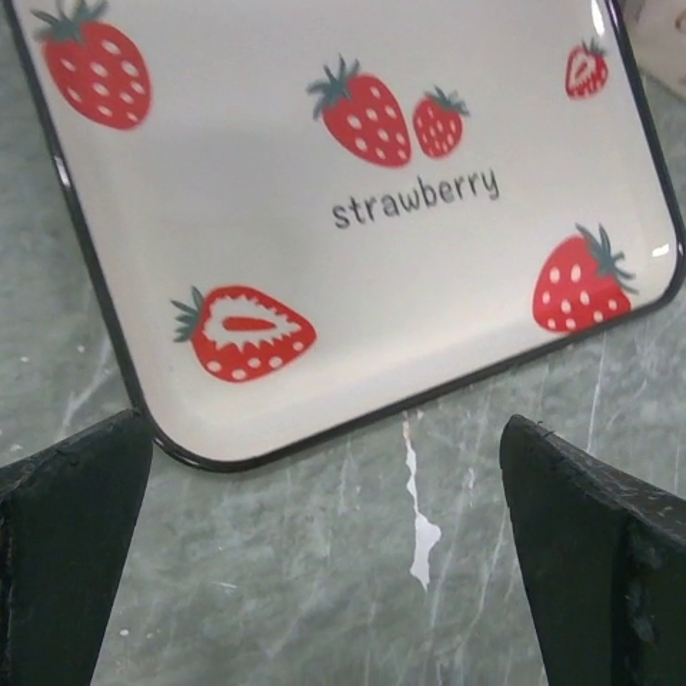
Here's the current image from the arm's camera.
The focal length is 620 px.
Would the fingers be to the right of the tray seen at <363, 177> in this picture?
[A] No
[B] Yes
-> A
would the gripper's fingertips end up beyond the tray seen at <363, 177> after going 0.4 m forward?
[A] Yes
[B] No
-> A
